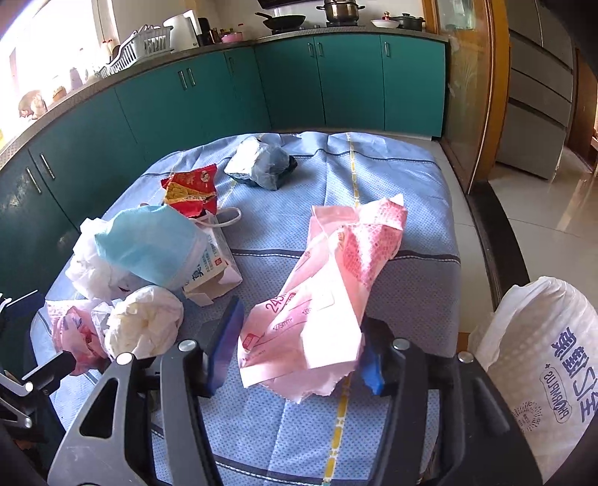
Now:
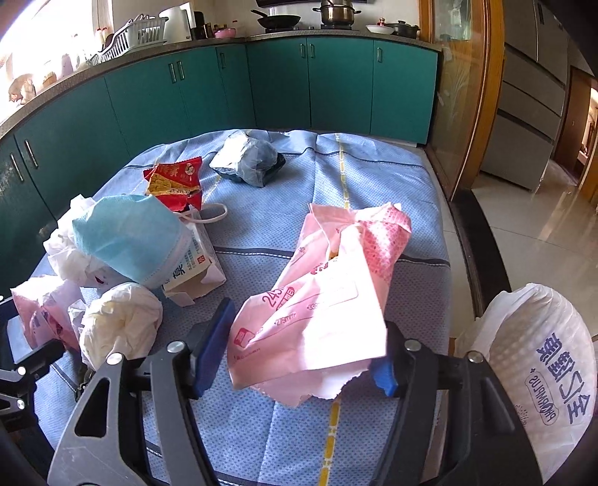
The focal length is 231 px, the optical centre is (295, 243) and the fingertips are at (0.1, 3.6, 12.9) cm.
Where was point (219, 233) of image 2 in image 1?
[236, 236]
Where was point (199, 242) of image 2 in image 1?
[216, 245]
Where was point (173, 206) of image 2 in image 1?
[190, 212]
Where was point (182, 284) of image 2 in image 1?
[201, 285]
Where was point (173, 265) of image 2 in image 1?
[192, 268]
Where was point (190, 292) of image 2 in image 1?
[209, 292]
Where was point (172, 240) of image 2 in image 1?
[188, 246]
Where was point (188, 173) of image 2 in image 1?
[204, 180]
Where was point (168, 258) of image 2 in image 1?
[186, 262]
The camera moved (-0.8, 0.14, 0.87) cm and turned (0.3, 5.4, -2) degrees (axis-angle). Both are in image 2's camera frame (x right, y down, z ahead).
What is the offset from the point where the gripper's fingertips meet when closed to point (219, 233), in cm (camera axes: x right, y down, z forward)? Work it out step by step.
Same point in image 1: (236, 236)
Lens distortion: small
Without the rotation = (236, 236) rotated by (-0.3, -5.4, 2) degrees = (212, 235)
Shift in x = 212 − 219 = -7 px, too small to triangulate
Estimated depth ≈ 20.4 cm
Right of the camera ≈ -7.0 cm
Down from the camera ≈ -0.9 cm
From the fingertips = (right, down, depth) − fingertips = (-7.0, -0.9, 20.4) − (0.1, 3.6, 12.9) = (-7.1, -4.5, 7.5) cm
If I closed now, would that point be between the fingertips? no
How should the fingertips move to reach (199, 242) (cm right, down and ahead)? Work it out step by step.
Same point in image 1: (216, 245)
Lens distortion: small
Without the rotation = (216, 245) rotated by (-0.3, -5.4, 2) degrees = (191, 243)
Shift in x = 191 − 199 = -8 px, too small to triangulate
Estimated depth ≈ 16.1 cm
Right of the camera ≈ -7.1 cm
Down from the camera ≈ -0.1 cm
From the fingertips = (right, down, depth) − fingertips = (-7.1, -0.1, 16.1) − (0.1, 3.6, 12.9) = (-7.2, -3.7, 3.2) cm
If I closed now, would that point be between the fingertips? no
